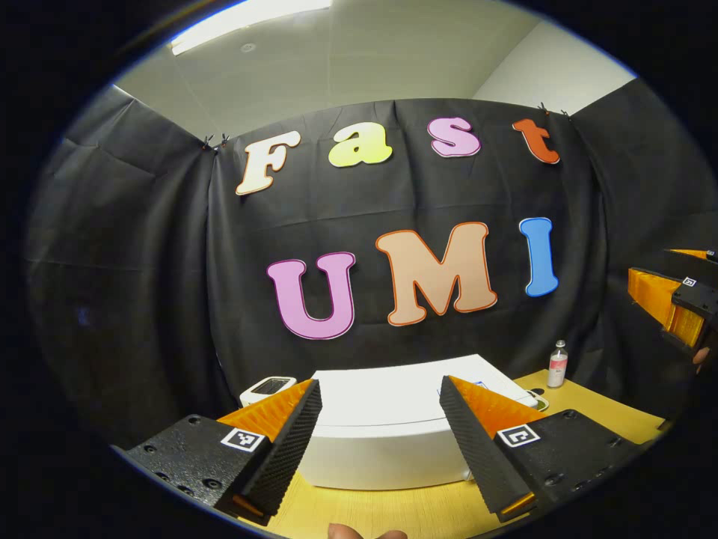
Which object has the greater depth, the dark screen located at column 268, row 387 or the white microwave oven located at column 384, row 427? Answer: The dark screen
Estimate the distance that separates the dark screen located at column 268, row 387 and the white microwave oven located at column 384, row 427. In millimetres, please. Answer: Roughly 440mm
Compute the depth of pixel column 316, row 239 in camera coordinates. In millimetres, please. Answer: Roughly 723mm
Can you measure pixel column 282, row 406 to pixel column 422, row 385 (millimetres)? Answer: Roughly 350mm
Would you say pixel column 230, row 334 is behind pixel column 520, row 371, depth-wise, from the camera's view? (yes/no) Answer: Yes
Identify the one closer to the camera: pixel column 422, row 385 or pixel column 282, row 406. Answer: Pixel column 282, row 406
